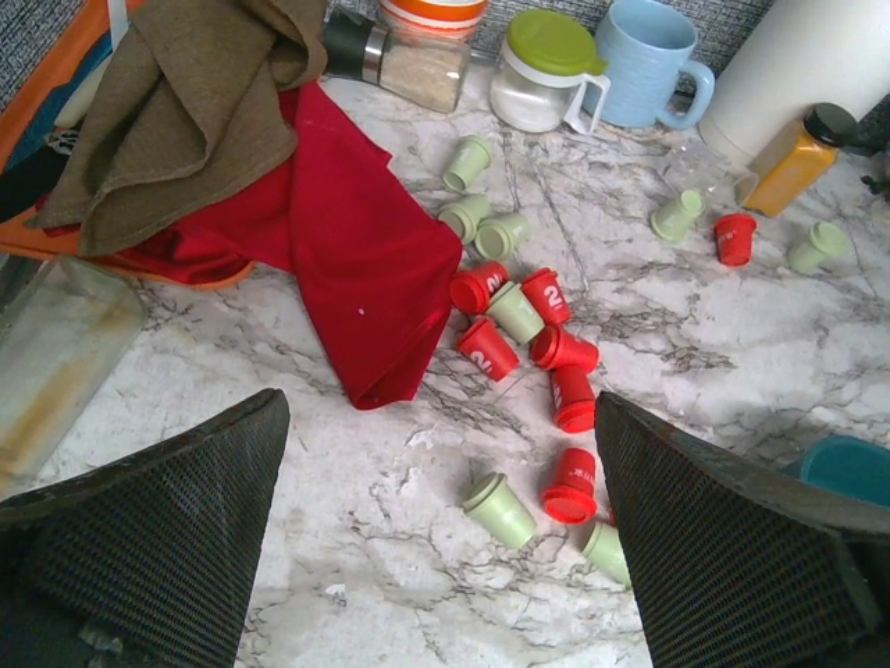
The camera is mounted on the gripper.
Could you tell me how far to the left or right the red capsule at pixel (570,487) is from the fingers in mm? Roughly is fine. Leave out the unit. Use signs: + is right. 87
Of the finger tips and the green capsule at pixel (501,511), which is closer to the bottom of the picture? the green capsule at pixel (501,511)
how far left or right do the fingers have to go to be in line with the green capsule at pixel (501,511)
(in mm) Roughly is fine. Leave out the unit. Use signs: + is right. 41
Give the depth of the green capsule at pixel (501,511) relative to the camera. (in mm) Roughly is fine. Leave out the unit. 335
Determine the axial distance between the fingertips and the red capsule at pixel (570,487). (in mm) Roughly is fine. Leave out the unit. 66
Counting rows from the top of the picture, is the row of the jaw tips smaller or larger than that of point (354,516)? smaller
